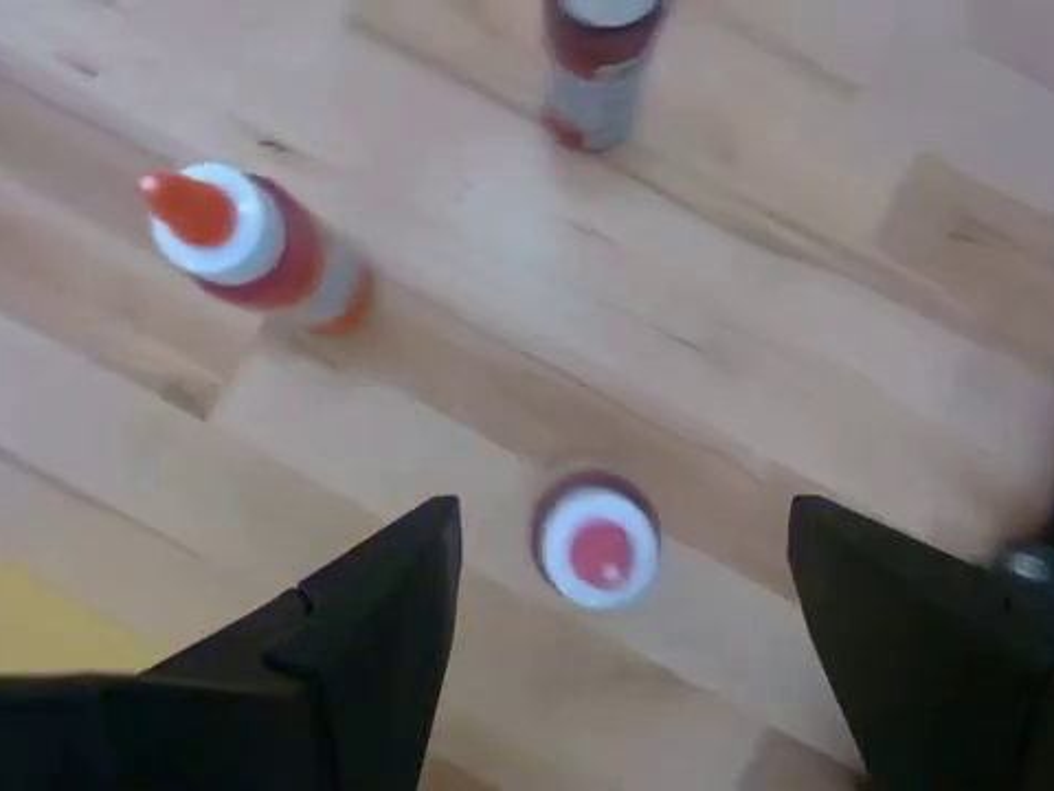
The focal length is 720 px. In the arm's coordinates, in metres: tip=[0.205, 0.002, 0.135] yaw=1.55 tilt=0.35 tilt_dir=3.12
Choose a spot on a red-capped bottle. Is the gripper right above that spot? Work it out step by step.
Red-capped bottle: at (598, 546)
Spot straight below the gripper: (586, 444)
Gap right in the image ≈ -0.001 m
Gap up in the image ≈ -0.018 m
Image right, in the arm's axes = (cos(yaw), sin(yaw)) = (cos(1.55), sin(1.55)) = (0.021, 1.000)
Image up, in the arm's axes = (-sin(yaw), cos(yaw)) = (-1.000, 0.021)
Move = gap right × image right + gap up × image up = -0.001 × (0.021, 1.000) + (-0.018) × (-1.000, 0.021) = (0.018, -0.001) m
Target = tip + move = (0.205, 0.002) + (0.018, -0.001) = (0.223, 0.001) m
Distance to move = √(0.018² + (-0.001)²) = 0.018 m
Lined up (within 0.02 m)? 0.018 < 0.02, so yes
